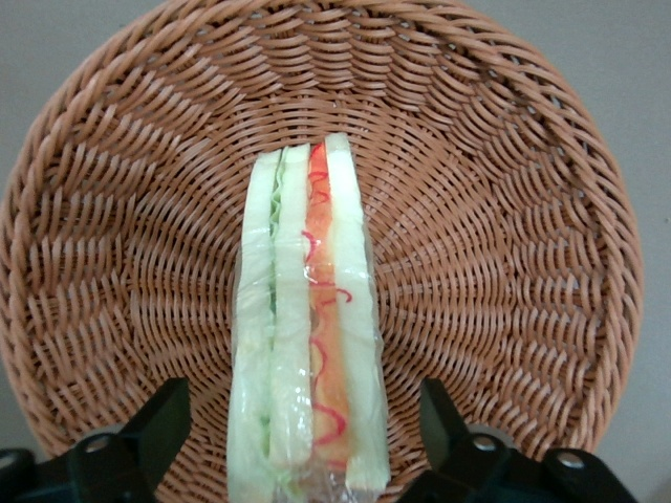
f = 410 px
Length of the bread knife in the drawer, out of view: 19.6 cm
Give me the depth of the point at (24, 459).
Depth: 10.3cm.
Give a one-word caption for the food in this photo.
Sandwich
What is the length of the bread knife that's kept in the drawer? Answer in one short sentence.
The bread knife is 19.6 cm long.
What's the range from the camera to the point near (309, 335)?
Estimated at 13.1cm.
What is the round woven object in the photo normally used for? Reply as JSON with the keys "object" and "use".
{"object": "basket", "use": "holding or carrying items"}
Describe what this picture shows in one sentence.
A plastic-wrapped sandwich with white bread and red sauce lies in a round brown woven basket, with two black gripper jaws at the bottom edge.
